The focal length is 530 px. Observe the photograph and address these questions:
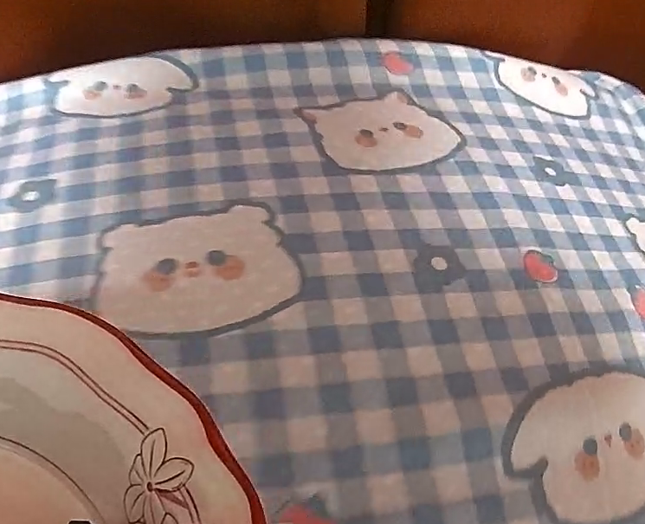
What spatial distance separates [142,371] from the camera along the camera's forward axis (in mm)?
107

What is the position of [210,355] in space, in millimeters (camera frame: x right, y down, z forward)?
(-48, 41, 225)

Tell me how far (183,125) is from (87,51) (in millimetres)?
120

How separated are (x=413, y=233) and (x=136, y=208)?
14.9 cm

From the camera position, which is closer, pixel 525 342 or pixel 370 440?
pixel 370 440

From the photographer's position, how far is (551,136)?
14.98 inches

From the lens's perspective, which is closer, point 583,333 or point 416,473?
point 416,473

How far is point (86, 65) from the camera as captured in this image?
1.221 ft

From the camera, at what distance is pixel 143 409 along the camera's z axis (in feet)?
0.344

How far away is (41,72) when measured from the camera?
1.193ft

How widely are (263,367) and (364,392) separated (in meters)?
0.045

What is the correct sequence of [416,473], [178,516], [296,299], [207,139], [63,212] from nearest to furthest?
[178,516] → [416,473] → [296,299] → [63,212] → [207,139]

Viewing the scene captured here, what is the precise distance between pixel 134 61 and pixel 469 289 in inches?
11.02

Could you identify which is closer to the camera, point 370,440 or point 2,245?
point 370,440

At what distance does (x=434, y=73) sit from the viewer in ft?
1.290

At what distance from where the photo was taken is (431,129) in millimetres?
356

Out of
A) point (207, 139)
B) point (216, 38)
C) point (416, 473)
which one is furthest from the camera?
point (216, 38)

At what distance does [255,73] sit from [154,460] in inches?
12.69

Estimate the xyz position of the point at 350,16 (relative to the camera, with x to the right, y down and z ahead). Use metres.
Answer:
(0.032, -0.193, 0.388)

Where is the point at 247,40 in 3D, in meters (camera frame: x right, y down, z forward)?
(-0.047, -0.174, 0.389)

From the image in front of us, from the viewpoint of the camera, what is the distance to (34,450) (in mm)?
113

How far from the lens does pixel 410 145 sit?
34.0cm

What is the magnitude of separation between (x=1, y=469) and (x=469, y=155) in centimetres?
31.9
